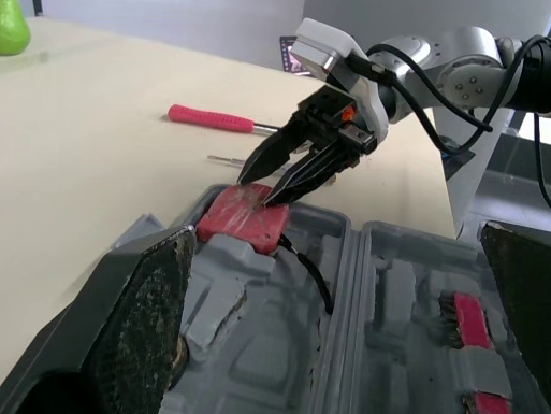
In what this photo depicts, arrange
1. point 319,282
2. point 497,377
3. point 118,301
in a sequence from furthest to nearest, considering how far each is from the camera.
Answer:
1. point 319,282
2. point 497,377
3. point 118,301

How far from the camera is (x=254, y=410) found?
19.3 centimetres

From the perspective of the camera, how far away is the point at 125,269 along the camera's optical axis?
0.237 feet

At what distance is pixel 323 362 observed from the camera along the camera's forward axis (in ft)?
0.686

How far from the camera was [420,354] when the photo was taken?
231 mm

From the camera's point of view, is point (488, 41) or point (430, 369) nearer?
point (430, 369)

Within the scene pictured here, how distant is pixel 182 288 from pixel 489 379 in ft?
0.615

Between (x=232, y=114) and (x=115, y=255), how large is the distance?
0.470 m

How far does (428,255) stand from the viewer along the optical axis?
0.309m

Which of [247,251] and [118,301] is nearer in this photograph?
[118,301]

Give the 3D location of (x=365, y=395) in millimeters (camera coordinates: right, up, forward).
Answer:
(44, -92, 206)

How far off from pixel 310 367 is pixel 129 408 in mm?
160

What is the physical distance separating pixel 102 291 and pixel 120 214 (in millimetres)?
274

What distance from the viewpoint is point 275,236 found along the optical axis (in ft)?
0.974

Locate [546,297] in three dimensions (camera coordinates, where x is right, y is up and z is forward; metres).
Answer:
(0.049, -0.017, 0.074)

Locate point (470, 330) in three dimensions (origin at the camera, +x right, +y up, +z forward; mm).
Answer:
(113, -71, 238)

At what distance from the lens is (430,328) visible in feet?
0.812

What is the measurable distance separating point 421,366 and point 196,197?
21.6 centimetres

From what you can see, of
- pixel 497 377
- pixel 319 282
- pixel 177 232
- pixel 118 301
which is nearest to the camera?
pixel 118 301

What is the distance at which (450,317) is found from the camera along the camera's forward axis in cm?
25.5

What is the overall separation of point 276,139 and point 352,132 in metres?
0.064

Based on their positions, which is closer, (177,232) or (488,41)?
(177,232)

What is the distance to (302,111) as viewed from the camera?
1.093 ft
